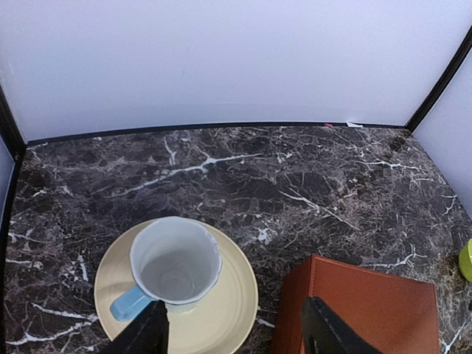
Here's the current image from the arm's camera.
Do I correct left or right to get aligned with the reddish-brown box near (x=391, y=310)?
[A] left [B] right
[B]
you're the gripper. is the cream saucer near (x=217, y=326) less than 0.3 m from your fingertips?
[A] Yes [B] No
[A]
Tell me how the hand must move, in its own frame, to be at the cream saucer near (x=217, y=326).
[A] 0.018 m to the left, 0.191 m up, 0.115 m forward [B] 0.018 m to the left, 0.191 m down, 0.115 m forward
[B]
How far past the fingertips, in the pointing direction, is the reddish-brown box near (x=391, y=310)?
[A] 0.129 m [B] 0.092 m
[B]
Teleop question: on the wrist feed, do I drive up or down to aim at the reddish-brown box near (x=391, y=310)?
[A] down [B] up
[A]
